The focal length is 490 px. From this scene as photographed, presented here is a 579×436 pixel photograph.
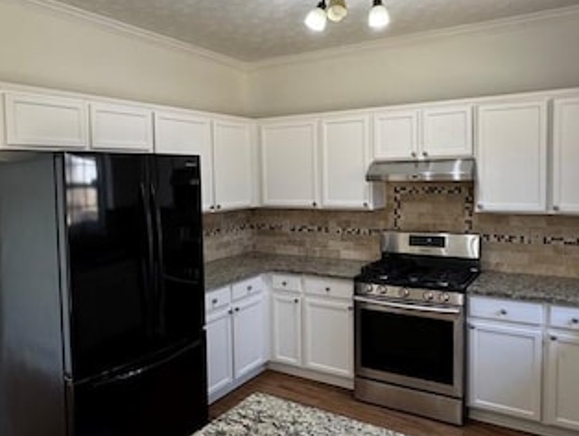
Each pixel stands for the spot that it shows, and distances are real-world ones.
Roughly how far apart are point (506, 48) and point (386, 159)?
116 centimetres

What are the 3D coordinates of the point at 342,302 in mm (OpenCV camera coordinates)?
(395, 618, 3668)

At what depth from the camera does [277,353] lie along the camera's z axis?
4.04 metres

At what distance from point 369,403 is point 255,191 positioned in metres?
1.92

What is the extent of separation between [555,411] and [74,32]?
12.6ft

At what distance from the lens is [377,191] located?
3.88m

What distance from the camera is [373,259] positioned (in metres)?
4.11

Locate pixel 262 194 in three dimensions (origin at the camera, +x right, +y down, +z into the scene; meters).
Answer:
(-0.23, -0.21, 4.25)

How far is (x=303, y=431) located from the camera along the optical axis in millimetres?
1368

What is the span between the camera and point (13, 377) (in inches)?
103

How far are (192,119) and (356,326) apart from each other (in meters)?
1.93

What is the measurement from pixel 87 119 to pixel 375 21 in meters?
1.75

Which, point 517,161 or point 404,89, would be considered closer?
point 517,161

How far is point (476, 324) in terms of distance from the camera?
316cm

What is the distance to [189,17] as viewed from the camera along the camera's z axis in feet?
10.8

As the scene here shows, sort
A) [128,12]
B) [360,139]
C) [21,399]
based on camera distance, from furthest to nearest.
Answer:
[360,139] → [128,12] → [21,399]

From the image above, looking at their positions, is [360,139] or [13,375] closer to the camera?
[13,375]

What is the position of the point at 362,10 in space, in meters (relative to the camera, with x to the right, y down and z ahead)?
(0.49, -1.40, 3.22)

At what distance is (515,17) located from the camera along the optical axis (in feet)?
11.0

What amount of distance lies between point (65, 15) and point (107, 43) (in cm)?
35

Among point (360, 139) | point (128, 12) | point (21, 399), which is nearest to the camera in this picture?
point (21, 399)

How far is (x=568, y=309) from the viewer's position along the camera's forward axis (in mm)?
2879

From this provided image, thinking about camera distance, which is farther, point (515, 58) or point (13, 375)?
point (515, 58)
